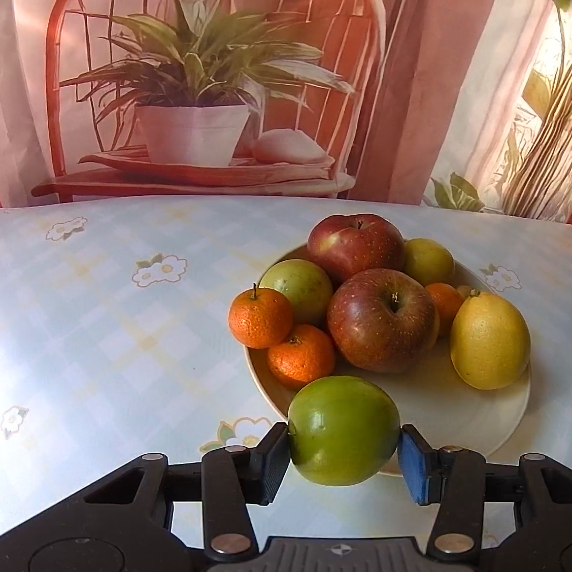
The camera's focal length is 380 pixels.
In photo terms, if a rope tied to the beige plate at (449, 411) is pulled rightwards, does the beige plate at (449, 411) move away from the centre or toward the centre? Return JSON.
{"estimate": "away from the centre"}

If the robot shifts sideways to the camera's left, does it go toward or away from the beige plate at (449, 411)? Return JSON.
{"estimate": "away from"}

